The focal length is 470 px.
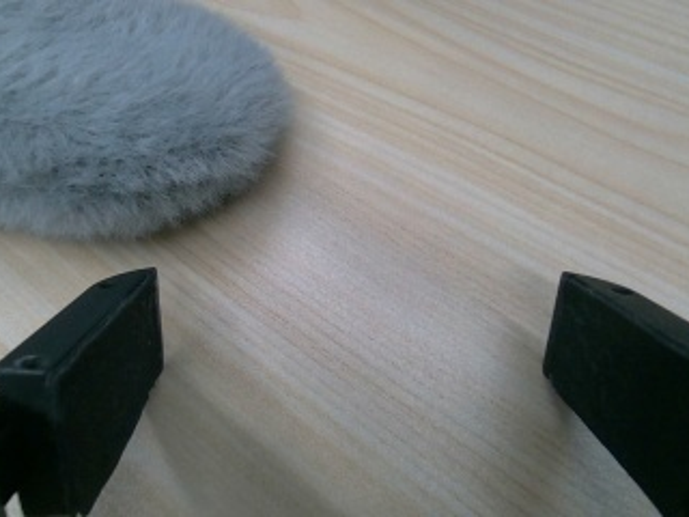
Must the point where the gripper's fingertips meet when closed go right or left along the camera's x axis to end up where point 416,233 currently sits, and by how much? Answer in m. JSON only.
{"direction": "right", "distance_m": 0.018}

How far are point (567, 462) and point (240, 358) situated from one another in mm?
71

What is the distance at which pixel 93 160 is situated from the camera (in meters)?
0.10

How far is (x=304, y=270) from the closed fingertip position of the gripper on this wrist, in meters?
0.01

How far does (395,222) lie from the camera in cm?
12.2

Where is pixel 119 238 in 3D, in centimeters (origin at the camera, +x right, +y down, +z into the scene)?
(-5.7, -0.5, 11.4)

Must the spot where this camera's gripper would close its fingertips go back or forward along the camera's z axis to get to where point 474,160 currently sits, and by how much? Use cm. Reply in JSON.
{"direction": "forward", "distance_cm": 2.0}

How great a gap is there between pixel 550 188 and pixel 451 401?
0.07 meters

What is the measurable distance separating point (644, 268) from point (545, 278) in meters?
0.03

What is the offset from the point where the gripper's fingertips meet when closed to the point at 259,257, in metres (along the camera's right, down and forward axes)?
(-0.021, -0.007, 0.002)

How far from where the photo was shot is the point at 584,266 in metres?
0.12

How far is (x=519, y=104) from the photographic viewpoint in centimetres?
14.5

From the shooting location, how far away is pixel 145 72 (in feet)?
0.36

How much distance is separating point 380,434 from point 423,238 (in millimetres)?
49

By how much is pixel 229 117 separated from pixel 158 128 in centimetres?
1.7

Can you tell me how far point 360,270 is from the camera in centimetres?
11.5

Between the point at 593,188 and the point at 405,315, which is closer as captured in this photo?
the point at 405,315

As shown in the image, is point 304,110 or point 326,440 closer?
point 326,440

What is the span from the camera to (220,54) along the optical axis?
0.11 meters

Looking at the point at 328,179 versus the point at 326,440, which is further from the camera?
the point at 328,179

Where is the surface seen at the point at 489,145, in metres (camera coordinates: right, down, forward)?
(0.041, -0.032, 0.136)

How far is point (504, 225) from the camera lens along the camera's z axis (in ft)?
0.41

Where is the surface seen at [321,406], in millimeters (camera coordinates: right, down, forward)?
(-5, 31, 99)

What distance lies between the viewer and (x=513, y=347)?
0.11 meters

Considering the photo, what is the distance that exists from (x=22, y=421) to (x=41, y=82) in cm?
8.5
